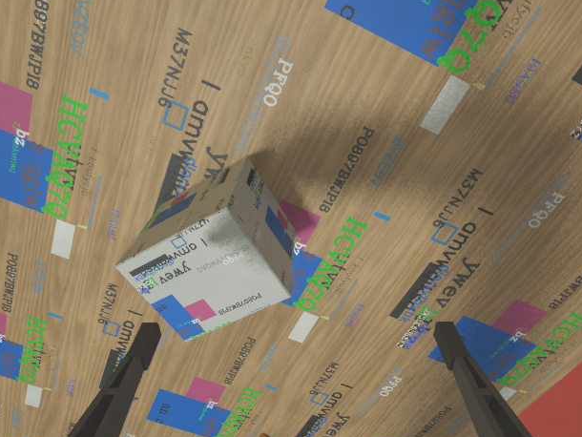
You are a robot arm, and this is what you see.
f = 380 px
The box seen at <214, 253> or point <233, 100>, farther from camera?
Point <233, 100>.

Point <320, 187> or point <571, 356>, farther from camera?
Point <571, 356>.

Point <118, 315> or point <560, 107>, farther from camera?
Point <118, 315>.

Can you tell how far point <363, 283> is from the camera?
11.9 inches.

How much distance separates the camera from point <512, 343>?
12.8 inches.

